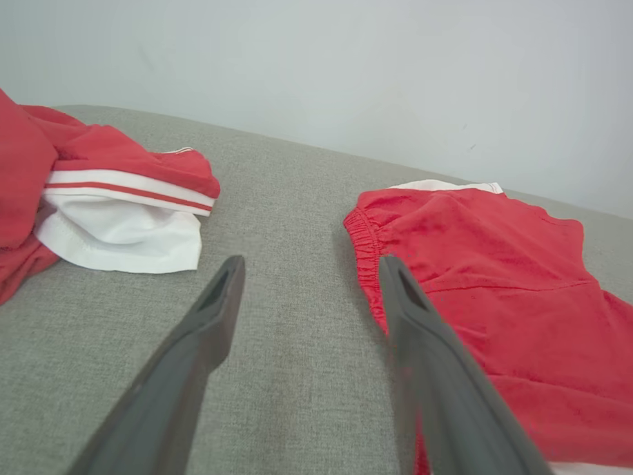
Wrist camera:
What distance is point 620,200 from the camera at?
A. 0.329m
B. 0.693m
Answer:
B
Estimate the true distance between point 180,282 and point 106,364.
A. 0.030m
B. 0.015m
C. 0.058m
D. 0.008m
Answer:
C
Quick one: how much further out is point 279,25 than point 221,396?
A. 0.308m
B. 0.202m
Answer:
A
